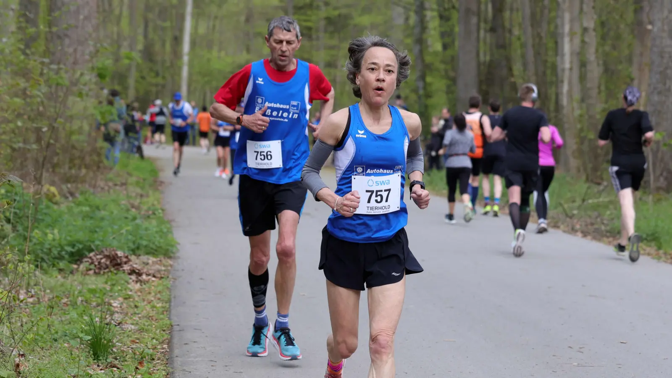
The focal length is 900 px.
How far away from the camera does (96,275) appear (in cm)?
876

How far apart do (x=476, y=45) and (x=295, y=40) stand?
19.9 meters

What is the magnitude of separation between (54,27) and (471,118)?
7.36 metres

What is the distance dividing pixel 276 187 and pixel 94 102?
890 centimetres

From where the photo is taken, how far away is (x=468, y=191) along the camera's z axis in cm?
1551

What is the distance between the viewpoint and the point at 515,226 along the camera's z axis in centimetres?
1125

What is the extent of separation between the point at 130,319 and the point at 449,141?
8849 mm

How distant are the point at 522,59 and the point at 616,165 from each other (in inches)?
1056

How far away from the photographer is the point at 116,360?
5.83 metres

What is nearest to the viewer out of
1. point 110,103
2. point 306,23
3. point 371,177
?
point 371,177

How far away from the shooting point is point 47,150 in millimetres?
11914

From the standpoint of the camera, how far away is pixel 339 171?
4.59 metres

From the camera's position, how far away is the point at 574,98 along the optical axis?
23.9m

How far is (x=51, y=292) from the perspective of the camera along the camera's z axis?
7.73 metres

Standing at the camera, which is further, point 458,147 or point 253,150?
point 458,147

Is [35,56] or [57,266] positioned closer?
[57,266]

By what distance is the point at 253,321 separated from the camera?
7.30 m

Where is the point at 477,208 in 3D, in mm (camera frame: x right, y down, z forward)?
(2768, 391, 17656)

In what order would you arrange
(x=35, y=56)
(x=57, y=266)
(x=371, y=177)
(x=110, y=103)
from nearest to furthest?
(x=371, y=177), (x=57, y=266), (x=35, y=56), (x=110, y=103)

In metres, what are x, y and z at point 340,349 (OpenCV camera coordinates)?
(0.02, 0.81, 4.56)

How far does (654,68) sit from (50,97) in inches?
415

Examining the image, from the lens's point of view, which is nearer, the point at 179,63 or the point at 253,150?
the point at 253,150

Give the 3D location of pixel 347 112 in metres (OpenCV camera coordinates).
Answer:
(0.06, -0.38, 4.52)
